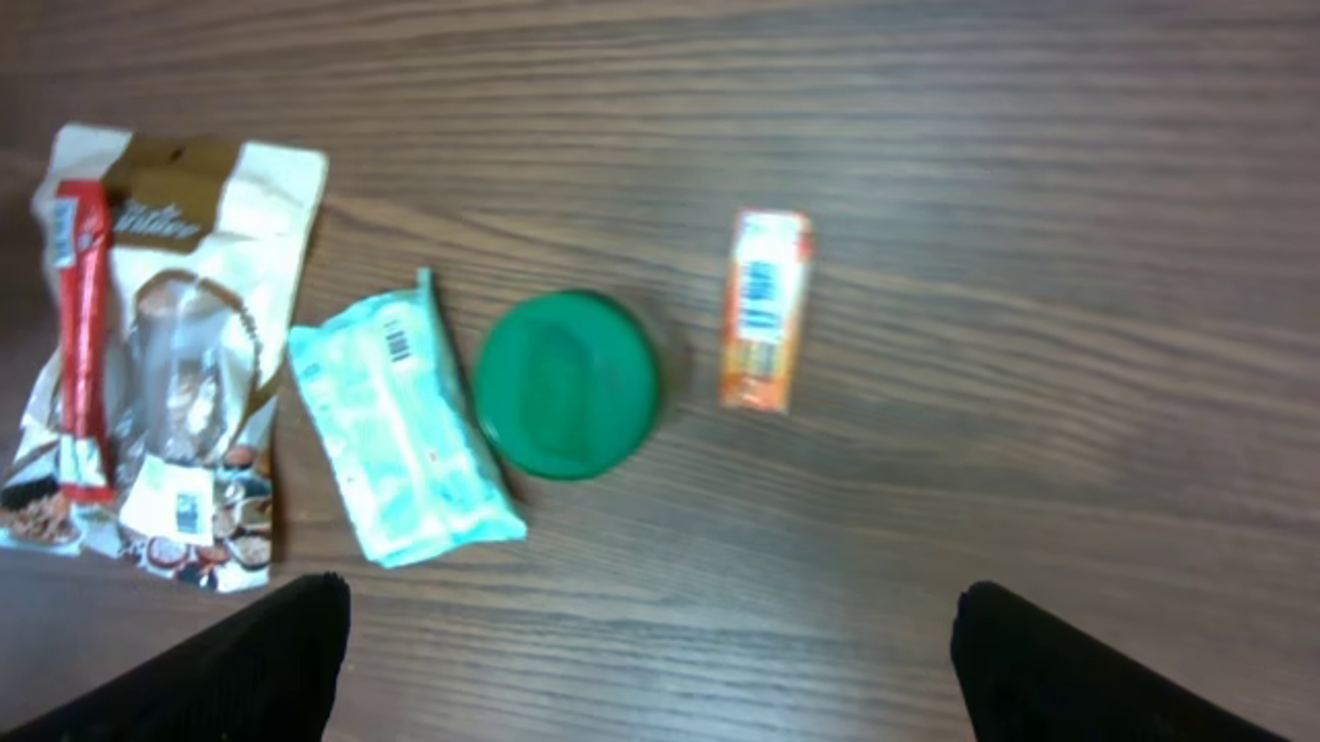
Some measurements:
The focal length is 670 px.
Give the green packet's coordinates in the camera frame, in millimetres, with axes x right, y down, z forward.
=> (-105, 64, 309)
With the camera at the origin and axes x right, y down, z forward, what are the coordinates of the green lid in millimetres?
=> (-28, 5, 226)
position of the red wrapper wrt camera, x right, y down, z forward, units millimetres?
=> (-278, -70, 320)
